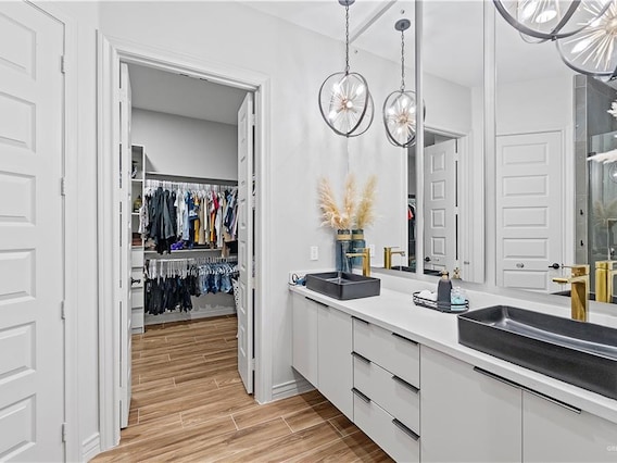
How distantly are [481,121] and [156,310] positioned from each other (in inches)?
172

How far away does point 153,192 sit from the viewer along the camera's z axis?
4539 mm

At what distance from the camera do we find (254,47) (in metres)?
2.45

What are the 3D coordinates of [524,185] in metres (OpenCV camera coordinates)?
(1.06, -0.23, 1.56)

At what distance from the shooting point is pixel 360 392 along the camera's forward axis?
1.79 m

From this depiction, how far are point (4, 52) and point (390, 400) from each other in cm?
244

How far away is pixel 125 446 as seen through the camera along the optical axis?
204 cm

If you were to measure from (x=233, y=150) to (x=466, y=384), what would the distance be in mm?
4681

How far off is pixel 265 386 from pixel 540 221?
2101 mm

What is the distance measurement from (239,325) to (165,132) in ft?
10.4

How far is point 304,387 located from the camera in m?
2.64

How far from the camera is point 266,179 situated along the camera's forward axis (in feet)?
8.04

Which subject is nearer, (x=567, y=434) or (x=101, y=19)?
(x=567, y=434)

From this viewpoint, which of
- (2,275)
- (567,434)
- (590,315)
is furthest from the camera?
(2,275)

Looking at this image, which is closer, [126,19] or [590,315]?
[590,315]

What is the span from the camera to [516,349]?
3.43ft

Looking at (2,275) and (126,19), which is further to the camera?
(126,19)

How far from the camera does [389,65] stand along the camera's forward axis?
2.54 m

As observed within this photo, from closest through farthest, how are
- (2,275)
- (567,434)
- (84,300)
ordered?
(567,434), (2,275), (84,300)

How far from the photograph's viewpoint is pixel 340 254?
2.72 metres

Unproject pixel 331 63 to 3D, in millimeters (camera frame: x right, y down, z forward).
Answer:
(200, -1405, 2744)

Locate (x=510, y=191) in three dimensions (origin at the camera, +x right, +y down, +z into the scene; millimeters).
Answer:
(1017, -200, 1614)

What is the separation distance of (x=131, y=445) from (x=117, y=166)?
1698 mm
